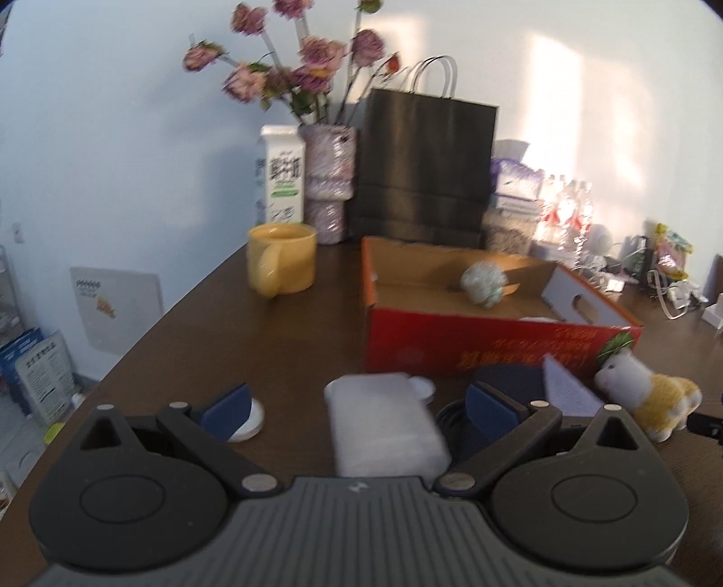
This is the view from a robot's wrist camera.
Between point (615,316) and the white rectangular plastic bottle @ (384,429), what's the distance? 35.0 centimetres
Camera distance of the white rectangular plastic bottle @ (384,429)? 19.8 centimetres
Tell me the distance from the camera to point (110,295). 88.4 centimetres
Which of point (631,290) and point (444,278) is at the greater distance from the camera? point (631,290)
